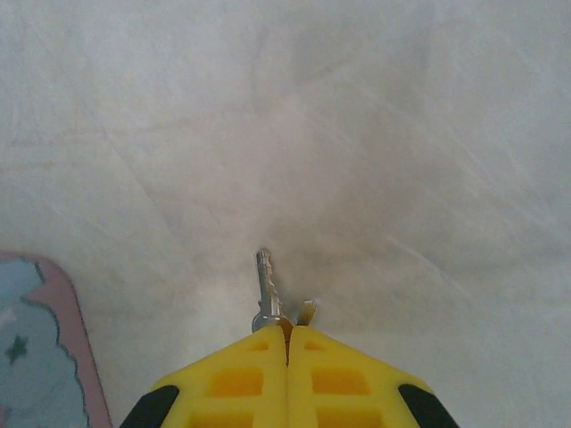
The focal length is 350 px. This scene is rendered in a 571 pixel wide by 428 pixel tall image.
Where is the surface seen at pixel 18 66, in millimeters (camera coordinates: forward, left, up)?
(86, 65, 37)

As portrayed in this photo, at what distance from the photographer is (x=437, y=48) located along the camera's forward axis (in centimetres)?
6.8

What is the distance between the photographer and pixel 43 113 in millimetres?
89

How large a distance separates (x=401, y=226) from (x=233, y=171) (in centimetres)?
4.3

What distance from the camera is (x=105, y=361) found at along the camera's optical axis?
0.399 ft

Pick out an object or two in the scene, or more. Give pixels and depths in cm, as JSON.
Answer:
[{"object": "key", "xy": [266, 287], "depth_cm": 9.5}]

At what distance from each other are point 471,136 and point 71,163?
3.88 inches

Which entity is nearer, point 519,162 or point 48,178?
point 519,162

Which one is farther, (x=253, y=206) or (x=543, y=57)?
(x=253, y=206)

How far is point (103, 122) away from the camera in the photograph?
87 mm

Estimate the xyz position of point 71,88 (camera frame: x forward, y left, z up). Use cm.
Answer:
(8.5, 5.2, 3.1)

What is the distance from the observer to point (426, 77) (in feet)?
0.23

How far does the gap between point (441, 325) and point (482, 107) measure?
0.06m

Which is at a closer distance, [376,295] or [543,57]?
[543,57]

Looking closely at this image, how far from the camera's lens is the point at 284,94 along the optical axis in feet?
0.25

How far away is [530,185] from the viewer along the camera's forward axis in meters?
0.07

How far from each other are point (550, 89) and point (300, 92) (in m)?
0.05

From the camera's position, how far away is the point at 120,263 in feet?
0.34
